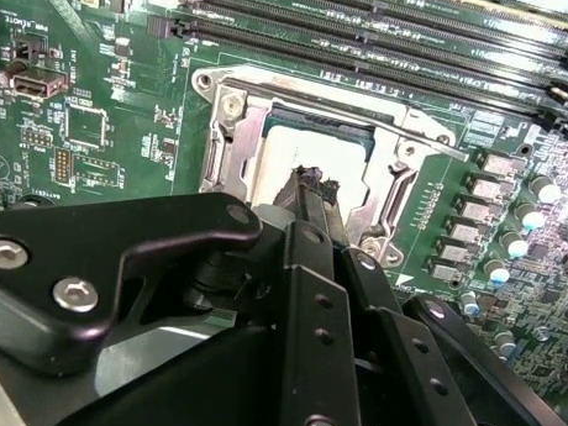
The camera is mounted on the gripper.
[request] depth from camera for the point at <59, 131>
(A) 305 millimetres
(B) 464 millimetres
(C) 708 millimetres
(D) 200 millimetres
[reply] D
[request] From the camera, how far is the point at <411, 74>?
(A) 114 millimetres
(B) 278 millimetres
(C) 73 millimetres
(D) 178 millimetres
[reply] D
[request] How much distance separates the camera from the point at <473, 358>?
(A) 56 millimetres
(B) 105 millimetres
[reply] B
[request] The point at <378, 142> is how far from the camera?
(A) 89 millimetres
(B) 186 millimetres
[reply] B
[request] Find the depth of the point at <513, 0>.
(A) 166 millimetres
(B) 259 millimetres
(C) 106 millimetres
[reply] A
[request] What distance separates the point at <19, 35> from the camera?
(A) 181 millimetres
(B) 775 millimetres
(C) 375 millimetres
[reply] A
[request] distance the point at <19, 35> and the point at <340, 359>
(A) 174 millimetres
(B) 81 millimetres
[reply] A
[request] Please tell me the depth of the point at <340, 359> as seen from the camera.
(A) 29 millimetres
(B) 48 millimetres
(C) 79 millimetres
(D) 18 millimetres
[reply] C
